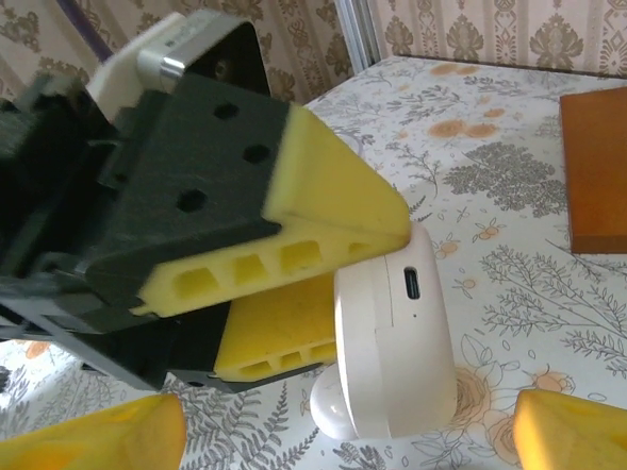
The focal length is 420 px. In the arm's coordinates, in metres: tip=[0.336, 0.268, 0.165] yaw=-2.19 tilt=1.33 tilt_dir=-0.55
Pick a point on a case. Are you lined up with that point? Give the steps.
Case: pixel (394, 340)
Spot straight below the gripper: (349, 413)
Error right in the image ~ 0.014 m
Error up in the image ~ 0.010 m
Image right, in the arm's axes = (cos(yaw), sin(yaw)) = (cos(-2.19), sin(-2.19)) = (-0.580, -0.814)
Image up, in the arm's axes = (-sin(yaw), cos(yaw)) = (0.814, -0.580)
Move = error right * image right + error up * image up = 0.014 * (-0.580, -0.814) + 0.010 * (0.814, -0.580) = (0.000, -0.017) m
Goal = tip + move = (0.336, 0.268) + (0.000, -0.017) = (0.336, 0.251) m
Distance to move = sqrt(0.000**2 + (-0.017)**2) = 0.017 m
Lined up (within 0.02 m)? 0.017 < 0.02, so yes
